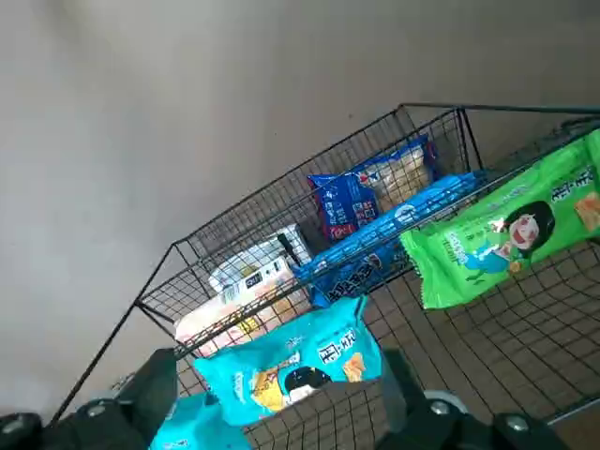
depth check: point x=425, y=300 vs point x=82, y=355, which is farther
point x=82, y=355
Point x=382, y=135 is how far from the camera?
57.2 cm
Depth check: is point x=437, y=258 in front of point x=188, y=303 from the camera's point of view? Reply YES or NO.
YES
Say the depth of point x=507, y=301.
57.8 cm
